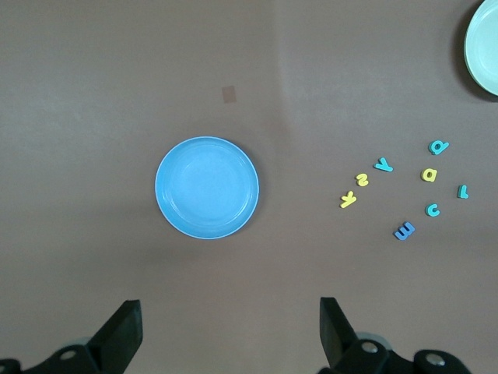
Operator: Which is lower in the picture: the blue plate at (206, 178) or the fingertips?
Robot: The fingertips
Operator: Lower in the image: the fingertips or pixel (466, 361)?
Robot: Pixel (466, 361)
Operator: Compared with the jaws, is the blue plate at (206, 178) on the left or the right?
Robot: Left
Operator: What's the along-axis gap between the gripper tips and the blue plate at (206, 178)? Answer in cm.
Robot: 43.0 centimeters
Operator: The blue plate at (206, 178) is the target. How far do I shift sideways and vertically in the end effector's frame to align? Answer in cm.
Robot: Left by 7.8 centimeters / up by 4.7 centimeters
